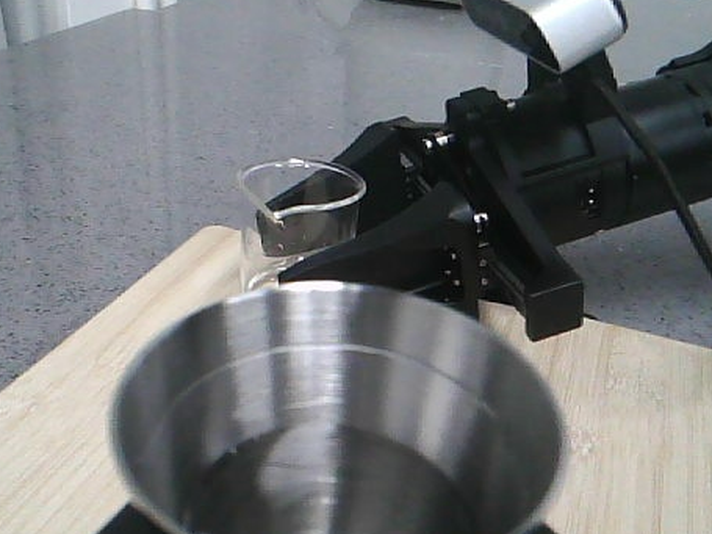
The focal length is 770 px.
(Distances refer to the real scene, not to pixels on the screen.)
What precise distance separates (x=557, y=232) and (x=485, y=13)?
88 millimetres

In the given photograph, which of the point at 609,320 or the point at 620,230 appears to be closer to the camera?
the point at 609,320

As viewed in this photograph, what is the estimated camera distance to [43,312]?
0.34 metres

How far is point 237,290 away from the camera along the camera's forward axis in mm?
338

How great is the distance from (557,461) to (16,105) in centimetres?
56.2

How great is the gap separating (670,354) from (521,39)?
14.4 centimetres

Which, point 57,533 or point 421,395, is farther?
point 57,533

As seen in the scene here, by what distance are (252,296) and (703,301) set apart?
0.34m

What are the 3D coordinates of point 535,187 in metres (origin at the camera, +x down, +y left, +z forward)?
(-0.030, -0.067, 0.294)

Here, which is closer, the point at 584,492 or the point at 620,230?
the point at 584,492

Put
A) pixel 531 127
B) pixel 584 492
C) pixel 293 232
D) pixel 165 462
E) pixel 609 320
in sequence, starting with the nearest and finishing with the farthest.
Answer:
pixel 165 462
pixel 584 492
pixel 293 232
pixel 531 127
pixel 609 320

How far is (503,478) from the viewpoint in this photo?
114 mm

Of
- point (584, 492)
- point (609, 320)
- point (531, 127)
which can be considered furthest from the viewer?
point (609, 320)

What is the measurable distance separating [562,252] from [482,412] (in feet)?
1.08

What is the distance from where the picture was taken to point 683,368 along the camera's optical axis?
1.038 ft

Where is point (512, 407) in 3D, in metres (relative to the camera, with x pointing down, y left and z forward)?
(0.021, -0.023, 0.114)

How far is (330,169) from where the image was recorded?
0.31m

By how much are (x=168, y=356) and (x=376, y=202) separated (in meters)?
0.23

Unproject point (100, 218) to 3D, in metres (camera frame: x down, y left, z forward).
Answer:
(-0.027, 0.142, 0.425)

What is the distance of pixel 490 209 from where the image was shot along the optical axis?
11.09 inches

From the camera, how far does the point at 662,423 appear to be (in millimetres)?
286

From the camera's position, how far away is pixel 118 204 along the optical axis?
44.1 centimetres

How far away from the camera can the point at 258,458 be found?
13.1 centimetres
